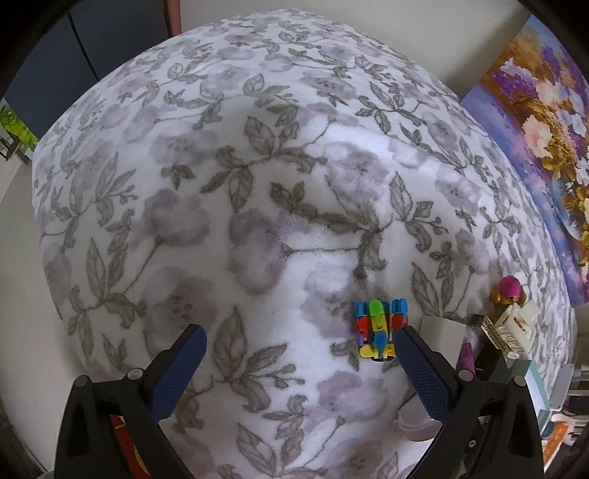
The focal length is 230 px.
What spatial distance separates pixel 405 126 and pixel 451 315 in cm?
22.4

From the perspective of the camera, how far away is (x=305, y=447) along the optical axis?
5.40 inches

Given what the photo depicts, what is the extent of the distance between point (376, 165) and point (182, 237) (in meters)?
0.186

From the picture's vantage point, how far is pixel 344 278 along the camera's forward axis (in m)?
0.171

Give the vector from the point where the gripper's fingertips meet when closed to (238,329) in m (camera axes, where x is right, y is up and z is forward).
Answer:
(-0.042, -0.016, 0.023)

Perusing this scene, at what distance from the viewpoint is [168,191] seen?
0.167 m

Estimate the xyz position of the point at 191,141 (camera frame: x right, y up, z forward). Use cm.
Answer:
(-10.3, 11.3, 17.9)

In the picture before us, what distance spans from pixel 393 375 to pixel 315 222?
143mm

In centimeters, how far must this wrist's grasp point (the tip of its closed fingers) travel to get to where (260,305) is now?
3.9

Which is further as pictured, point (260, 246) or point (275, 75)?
point (275, 75)

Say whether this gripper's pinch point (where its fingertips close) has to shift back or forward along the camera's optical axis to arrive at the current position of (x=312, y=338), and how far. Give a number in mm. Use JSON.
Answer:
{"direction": "forward", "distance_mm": 28}

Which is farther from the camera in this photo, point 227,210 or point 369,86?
point 369,86

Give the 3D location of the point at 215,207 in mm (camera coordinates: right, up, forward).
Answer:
(-66, 41, 169)

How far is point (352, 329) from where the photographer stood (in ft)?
0.537

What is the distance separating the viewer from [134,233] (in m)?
0.155

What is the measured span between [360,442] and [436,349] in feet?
0.339

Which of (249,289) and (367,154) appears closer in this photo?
(249,289)

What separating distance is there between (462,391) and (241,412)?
14.9 cm

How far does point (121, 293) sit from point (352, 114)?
28.9 centimetres

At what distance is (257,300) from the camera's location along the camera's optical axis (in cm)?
15.9

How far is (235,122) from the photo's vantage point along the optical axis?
189 millimetres

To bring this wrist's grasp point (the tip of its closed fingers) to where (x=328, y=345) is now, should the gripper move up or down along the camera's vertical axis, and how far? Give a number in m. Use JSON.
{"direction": "down", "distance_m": 0.029}

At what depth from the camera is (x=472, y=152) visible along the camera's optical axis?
23.8cm

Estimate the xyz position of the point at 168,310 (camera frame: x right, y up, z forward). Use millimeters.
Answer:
(-98, -38, 148)

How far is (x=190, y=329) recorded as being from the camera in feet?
0.320

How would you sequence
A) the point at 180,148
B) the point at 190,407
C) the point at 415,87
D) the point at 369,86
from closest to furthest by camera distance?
the point at 190,407 < the point at 180,148 < the point at 369,86 < the point at 415,87

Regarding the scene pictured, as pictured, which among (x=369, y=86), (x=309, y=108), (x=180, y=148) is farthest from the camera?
(x=369, y=86)
